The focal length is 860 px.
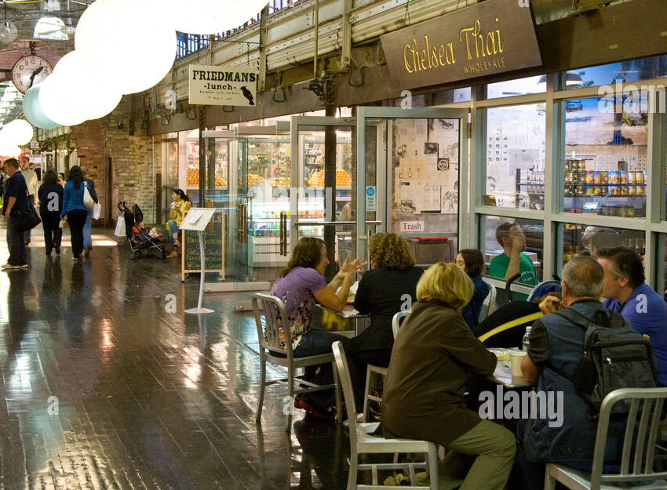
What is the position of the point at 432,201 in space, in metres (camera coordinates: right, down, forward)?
(0.90, -0.40, 7.91)

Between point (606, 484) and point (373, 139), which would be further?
point (373, 139)

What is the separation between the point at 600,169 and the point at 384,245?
2064mm

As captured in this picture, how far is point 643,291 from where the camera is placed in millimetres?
4324

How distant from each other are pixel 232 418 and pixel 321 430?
1.99ft

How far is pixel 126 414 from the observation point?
221 inches

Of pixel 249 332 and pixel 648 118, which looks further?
pixel 249 332

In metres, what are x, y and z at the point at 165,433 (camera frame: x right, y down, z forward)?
(-1.03, 1.16, 5.24)

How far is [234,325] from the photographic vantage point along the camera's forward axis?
29.0 feet

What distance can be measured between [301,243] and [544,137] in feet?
7.98

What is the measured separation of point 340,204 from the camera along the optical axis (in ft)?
32.9

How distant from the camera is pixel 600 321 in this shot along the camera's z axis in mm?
3648

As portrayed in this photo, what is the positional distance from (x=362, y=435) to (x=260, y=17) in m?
9.79

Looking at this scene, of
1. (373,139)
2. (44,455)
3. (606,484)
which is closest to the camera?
(606,484)

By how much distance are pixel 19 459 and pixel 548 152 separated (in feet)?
14.7

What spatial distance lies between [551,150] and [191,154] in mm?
12326

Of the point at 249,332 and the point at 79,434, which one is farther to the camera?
the point at 249,332

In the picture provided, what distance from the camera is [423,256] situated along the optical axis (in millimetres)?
7838

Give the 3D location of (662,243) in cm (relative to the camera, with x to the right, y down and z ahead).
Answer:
(215, -1, 575)

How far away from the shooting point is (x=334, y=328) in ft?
20.5

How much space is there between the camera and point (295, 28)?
1127 cm

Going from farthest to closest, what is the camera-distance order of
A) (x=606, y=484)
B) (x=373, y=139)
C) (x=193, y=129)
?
(x=193, y=129), (x=373, y=139), (x=606, y=484)

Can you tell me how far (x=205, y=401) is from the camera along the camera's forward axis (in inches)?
235
